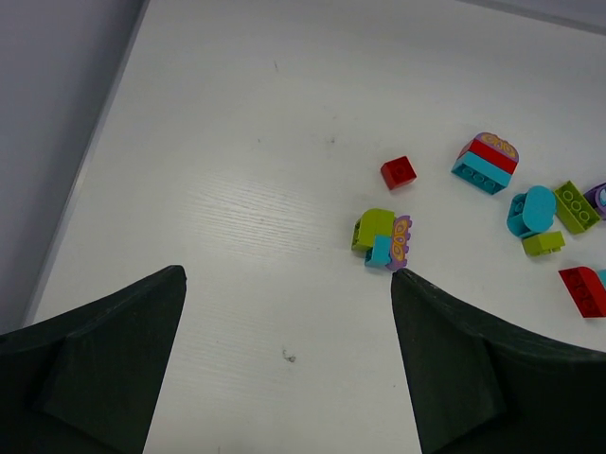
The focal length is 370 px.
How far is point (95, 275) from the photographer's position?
41.4 centimetres

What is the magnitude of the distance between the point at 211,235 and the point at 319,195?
14.0 cm

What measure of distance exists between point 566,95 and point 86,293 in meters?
0.693

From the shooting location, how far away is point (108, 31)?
49.9 centimetres

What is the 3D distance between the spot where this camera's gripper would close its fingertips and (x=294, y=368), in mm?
291

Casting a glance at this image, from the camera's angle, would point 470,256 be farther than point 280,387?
Yes

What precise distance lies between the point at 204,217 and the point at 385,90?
300mm

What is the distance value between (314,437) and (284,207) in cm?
25.9

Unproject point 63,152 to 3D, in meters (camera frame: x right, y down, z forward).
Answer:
(-0.297, -0.101, 0.463)

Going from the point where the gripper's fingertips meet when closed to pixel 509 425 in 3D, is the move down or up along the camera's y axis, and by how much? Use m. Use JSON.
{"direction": "down", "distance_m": 0.018}

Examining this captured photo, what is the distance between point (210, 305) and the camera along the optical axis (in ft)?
1.367

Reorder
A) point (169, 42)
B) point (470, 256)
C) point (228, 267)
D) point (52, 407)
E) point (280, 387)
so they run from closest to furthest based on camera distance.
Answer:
point (52, 407) → point (280, 387) → point (228, 267) → point (470, 256) → point (169, 42)

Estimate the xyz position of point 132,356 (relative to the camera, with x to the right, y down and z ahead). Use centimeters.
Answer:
(-4.7, 3.5, 10.4)

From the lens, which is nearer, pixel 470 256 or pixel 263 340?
pixel 263 340

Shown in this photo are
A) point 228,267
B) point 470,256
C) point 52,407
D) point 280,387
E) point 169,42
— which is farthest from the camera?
point 169,42

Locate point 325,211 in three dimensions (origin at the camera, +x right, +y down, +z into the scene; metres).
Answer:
(0.032, -0.026, 0.456)

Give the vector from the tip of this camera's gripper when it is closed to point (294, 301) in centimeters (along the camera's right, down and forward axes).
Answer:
(0.0, 6.2, 27.7)

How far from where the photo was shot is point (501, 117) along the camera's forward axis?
0.513m

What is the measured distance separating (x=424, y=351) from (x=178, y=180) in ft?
1.313

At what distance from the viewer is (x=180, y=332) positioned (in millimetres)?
407

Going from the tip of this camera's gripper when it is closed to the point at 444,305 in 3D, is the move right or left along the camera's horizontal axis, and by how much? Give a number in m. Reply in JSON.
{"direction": "right", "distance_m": 0.045}

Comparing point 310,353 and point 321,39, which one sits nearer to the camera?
point 310,353

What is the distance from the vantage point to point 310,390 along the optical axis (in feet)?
1.324

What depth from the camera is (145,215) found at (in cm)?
43.6

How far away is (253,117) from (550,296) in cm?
43.7

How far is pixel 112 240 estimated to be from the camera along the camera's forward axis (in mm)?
425

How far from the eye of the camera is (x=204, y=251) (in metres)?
0.431
